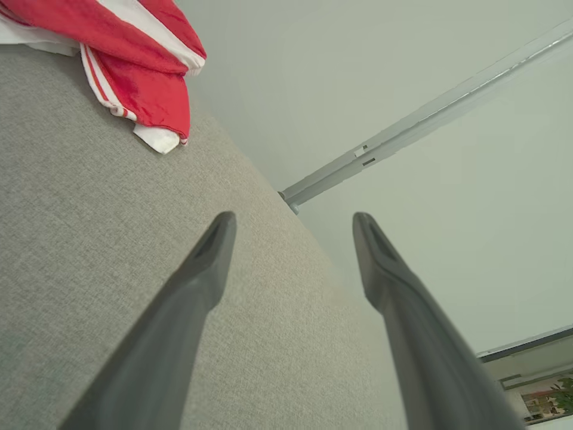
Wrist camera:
Distance of the point at <240, 389> from the lens?
a. 22.0cm b. 38.5cm

a

Need depth of the point at <390, 203> from the camera.
a. 76.3cm b. 50.0cm

a

How distant is the point at <205, 156> from the point at <50, 43>?
a. 15.8cm b. 7.3cm

a

In this picture, how far from the camera is the point at <313, 43>?
a. 115.6cm b. 28.8cm c. 231.5cm d. 57.7cm

d

What distance separates the point at <240, 389> from the point at <441, 351>?
a. 178.9cm b. 86.1cm c. 41.4cm d. 19.9cm

d

